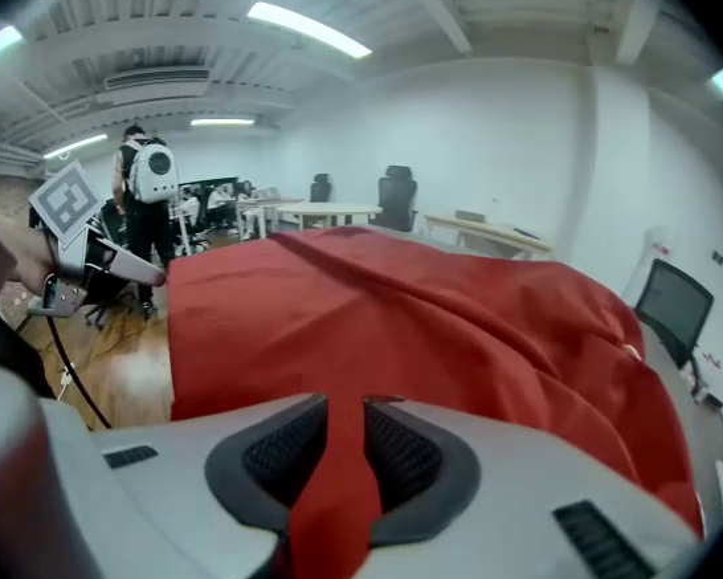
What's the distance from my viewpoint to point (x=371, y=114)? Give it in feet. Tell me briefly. Maybe 7.9 ft.
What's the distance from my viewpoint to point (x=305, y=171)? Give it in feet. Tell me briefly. Roughly 12.4 ft.
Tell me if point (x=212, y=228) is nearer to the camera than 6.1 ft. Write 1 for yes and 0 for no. 0
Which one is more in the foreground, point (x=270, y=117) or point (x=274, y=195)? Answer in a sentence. The closer one is point (x=274, y=195).
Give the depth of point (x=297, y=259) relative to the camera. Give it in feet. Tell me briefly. 1.4 ft.
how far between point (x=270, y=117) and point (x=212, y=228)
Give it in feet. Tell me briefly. Around 10.5 ft, point to point.
